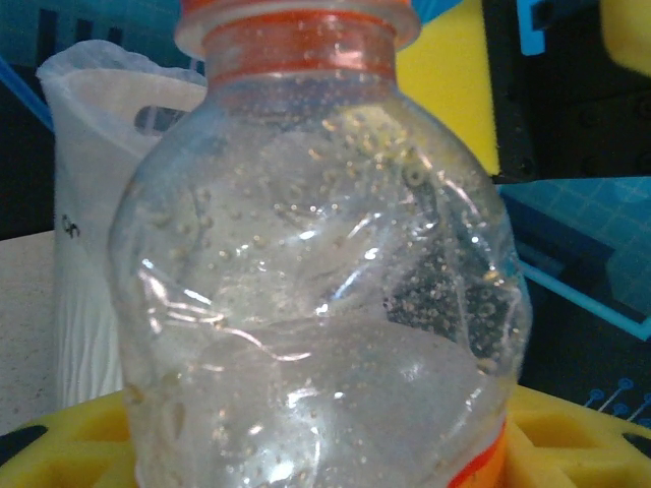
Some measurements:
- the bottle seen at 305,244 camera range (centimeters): 6.6
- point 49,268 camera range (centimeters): 51.4
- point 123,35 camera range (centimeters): 53.3
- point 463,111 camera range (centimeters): 12.9
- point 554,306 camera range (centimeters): 60.5
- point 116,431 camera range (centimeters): 7.0
